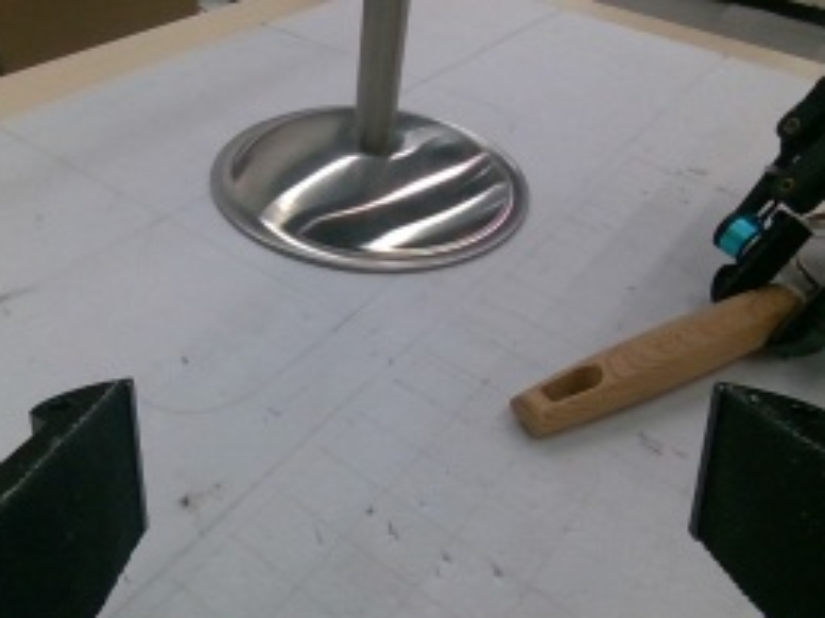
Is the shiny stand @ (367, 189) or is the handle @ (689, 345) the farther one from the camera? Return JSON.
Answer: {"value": "shiny stand"}
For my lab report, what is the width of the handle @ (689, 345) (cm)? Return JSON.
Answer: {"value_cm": 2.0}
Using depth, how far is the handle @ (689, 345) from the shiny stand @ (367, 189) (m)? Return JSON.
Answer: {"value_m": 0.154}
